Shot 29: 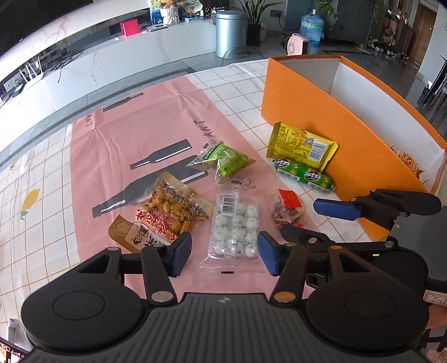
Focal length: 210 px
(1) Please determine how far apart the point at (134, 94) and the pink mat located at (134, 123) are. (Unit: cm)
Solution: 11.9 cm
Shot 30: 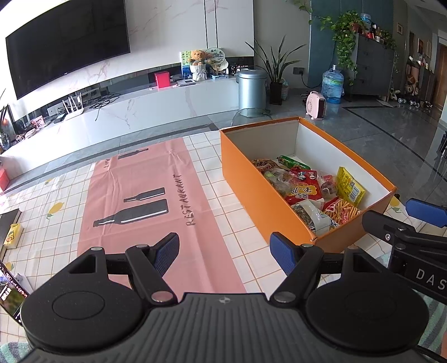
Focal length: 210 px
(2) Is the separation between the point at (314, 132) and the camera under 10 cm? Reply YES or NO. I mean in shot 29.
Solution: NO
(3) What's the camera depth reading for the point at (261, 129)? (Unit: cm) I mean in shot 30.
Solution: 44.8 cm
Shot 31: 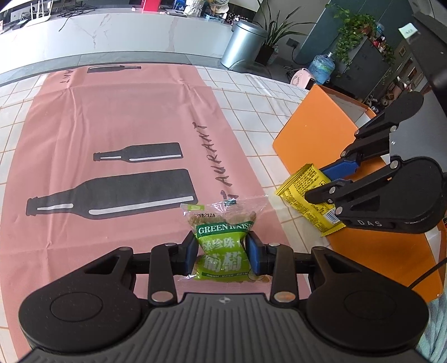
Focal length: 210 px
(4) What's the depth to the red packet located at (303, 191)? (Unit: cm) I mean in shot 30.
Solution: 39.3 cm
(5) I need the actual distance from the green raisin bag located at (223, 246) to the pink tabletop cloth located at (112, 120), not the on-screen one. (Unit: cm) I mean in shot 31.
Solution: 20.1 cm
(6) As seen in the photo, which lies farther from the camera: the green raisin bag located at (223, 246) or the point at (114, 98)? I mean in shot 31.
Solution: The point at (114, 98)
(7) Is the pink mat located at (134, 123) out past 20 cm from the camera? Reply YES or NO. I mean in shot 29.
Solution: YES
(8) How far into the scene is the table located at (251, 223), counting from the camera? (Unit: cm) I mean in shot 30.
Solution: 37.4 cm
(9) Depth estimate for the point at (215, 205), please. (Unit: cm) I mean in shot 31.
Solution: 14.9 cm
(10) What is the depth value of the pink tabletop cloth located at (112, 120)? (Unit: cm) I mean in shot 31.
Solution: 21.8 cm
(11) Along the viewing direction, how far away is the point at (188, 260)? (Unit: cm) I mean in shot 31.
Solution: 10.4 cm
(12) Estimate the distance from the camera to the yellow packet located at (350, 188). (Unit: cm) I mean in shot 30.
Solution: 35.6 cm
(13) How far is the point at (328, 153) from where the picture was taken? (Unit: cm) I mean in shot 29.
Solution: 24.8 cm
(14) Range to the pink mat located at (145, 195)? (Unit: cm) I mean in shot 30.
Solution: 44.3 cm
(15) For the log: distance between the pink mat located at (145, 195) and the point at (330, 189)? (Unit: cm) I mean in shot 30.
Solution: 39.3 cm
